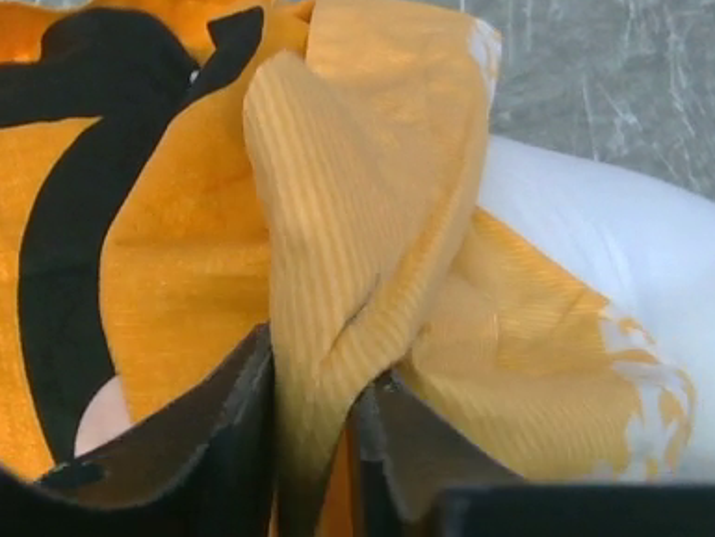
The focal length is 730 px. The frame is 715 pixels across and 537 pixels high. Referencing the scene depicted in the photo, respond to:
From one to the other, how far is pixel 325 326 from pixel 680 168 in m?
0.573

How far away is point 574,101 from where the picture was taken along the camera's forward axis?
604 mm

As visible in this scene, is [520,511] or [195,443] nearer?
[520,511]

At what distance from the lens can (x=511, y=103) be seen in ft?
1.914

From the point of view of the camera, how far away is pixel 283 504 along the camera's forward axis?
0.123m

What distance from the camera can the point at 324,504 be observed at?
11.9 centimetres

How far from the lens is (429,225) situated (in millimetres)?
160

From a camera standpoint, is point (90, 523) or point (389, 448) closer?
point (90, 523)

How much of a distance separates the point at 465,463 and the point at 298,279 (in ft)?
0.189

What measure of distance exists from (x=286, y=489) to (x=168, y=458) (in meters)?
0.046

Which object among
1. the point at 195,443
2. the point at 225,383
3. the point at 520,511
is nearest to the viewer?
the point at 520,511

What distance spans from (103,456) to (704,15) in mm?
751

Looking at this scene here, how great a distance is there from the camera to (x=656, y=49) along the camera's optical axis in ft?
2.143

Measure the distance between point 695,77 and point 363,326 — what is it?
63.6 cm

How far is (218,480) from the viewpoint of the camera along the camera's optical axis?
76 millimetres

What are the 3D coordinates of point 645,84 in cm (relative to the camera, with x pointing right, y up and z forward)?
(25.2, 16.1, 63.5)

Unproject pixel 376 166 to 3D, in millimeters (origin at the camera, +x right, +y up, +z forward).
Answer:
(4, 23, 161)

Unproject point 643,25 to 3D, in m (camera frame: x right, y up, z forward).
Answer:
(0.260, 0.221, 0.658)

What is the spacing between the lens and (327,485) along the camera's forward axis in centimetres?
11.9

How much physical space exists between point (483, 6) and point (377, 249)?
0.523 metres

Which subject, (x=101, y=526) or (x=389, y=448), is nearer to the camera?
(x=101, y=526)

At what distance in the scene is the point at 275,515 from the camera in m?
0.123

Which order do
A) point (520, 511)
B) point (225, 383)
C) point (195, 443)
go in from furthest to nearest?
point (225, 383)
point (195, 443)
point (520, 511)
